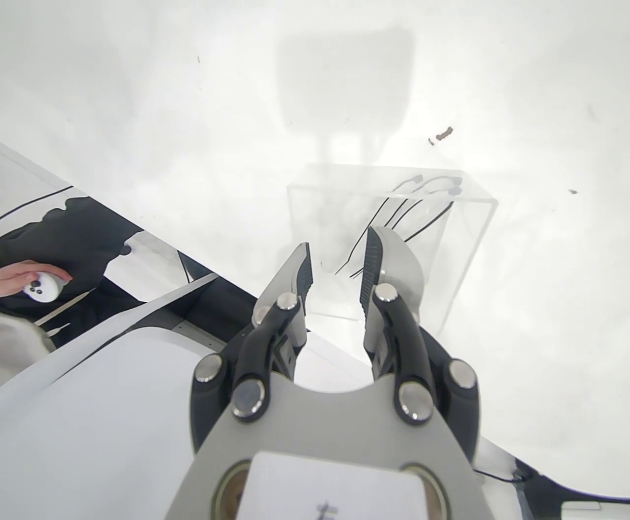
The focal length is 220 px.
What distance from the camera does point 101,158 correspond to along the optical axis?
171 millimetres

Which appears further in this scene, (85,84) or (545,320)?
(545,320)

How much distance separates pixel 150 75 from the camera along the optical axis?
132 mm

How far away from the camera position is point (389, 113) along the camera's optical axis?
0.117 metres

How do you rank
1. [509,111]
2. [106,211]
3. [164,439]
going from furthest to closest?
[106,211], [164,439], [509,111]

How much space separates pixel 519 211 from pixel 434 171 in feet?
0.183

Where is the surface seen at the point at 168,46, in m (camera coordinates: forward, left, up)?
(0.122, 0.092, 0.109)

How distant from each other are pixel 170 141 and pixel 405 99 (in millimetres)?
157

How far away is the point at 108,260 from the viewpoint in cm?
58.0

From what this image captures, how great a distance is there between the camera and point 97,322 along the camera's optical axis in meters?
0.653

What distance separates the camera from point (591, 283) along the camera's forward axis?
144 mm

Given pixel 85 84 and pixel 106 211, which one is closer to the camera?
pixel 85 84

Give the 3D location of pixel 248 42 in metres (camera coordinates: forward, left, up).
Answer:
(0.113, 0.044, 0.104)

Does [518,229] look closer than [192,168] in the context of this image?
Yes

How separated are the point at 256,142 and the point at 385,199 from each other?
0.300 ft

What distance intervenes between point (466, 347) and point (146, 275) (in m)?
1.751

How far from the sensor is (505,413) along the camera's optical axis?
0.796 feet

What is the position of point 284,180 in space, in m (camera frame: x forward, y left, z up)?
(0.151, 0.034, 0.043)

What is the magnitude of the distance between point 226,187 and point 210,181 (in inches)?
0.50

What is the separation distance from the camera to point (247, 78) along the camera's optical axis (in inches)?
4.81

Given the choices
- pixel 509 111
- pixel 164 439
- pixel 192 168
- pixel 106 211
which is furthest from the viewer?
pixel 106 211

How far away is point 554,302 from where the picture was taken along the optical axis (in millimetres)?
157

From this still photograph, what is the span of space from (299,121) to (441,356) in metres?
0.135
